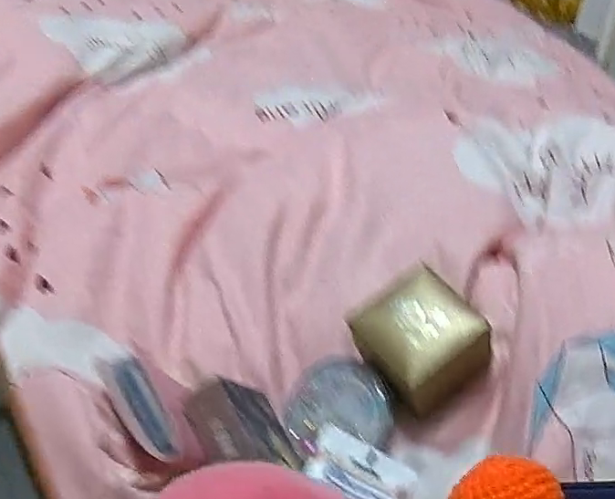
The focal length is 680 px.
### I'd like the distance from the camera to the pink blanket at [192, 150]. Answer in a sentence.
The distance from the camera to the pink blanket at [192, 150] is 674 mm.

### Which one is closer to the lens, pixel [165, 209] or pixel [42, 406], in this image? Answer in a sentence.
Comparing how far pixel [165, 209] and pixel [42, 406] are from the camera, the nearer is pixel [42, 406].

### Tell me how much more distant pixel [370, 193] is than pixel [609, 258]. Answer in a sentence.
The range offset of pixel [370, 193] beyond pixel [609, 258] is 109 mm.

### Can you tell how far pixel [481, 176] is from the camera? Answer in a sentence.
Pixel [481, 176] has a depth from the camera of 505 mm.

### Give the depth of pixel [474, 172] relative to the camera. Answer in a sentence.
The depth of pixel [474, 172] is 509 mm.

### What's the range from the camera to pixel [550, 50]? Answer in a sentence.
Pixel [550, 50] lies at roughly 1109 mm from the camera.

